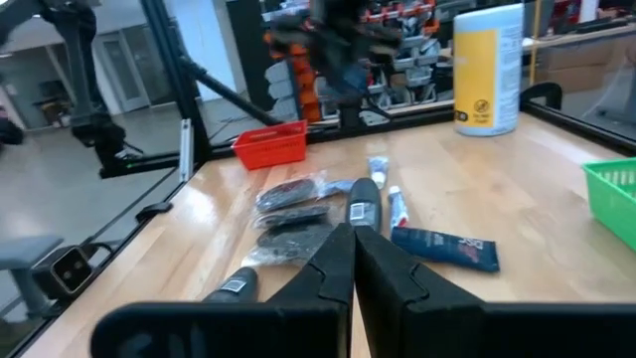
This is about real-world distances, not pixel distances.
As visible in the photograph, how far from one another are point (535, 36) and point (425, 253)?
2.082 meters

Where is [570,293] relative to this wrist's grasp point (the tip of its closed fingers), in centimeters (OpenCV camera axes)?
(20.2, 7.7, 16.3)

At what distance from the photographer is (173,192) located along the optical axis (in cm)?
64.1

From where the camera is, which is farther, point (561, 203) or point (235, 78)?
point (235, 78)

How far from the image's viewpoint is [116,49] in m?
4.031

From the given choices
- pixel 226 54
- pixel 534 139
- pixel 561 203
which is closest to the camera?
pixel 561 203

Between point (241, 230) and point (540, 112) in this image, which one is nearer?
point (241, 230)

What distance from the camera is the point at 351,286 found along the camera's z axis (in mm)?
66

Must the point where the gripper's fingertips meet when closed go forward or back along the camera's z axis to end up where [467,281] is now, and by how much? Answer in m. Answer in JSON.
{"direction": "forward", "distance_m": 0.196}

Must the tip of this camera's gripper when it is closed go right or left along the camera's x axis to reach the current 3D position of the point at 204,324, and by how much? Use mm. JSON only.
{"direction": "left", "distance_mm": 23}

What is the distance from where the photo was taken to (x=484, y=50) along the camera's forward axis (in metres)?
0.533

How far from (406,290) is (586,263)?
33.4 centimetres

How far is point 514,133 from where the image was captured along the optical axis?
1.950 feet

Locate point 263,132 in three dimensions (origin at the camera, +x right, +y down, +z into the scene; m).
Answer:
(-0.121, -0.106, 0.714)

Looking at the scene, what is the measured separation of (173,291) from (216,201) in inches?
8.50

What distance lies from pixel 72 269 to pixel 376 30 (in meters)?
0.481

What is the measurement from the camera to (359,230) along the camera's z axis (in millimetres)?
100

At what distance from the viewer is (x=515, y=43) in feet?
1.730

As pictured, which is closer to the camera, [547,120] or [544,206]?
[544,206]

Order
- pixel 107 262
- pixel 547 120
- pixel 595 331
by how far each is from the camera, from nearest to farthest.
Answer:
pixel 595 331, pixel 107 262, pixel 547 120

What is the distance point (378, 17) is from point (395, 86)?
1.243ft

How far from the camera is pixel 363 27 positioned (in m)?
0.416

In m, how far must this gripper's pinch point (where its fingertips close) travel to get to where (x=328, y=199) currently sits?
0.387

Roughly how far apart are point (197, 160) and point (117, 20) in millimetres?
4335

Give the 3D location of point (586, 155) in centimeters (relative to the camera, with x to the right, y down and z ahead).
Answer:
(39.4, -3.8, 47.4)

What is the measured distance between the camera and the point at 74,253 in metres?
0.397

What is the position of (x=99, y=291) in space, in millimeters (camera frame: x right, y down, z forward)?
(-266, 134, 392)
